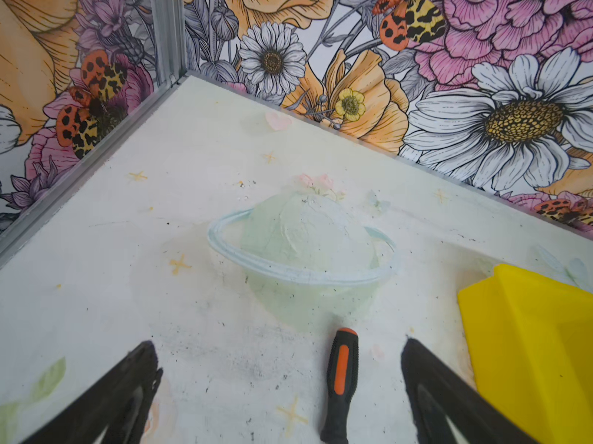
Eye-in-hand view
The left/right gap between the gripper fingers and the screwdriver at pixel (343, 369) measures 62 mm to the right.
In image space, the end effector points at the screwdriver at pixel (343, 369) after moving down.
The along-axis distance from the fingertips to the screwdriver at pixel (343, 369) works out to 93 mm.
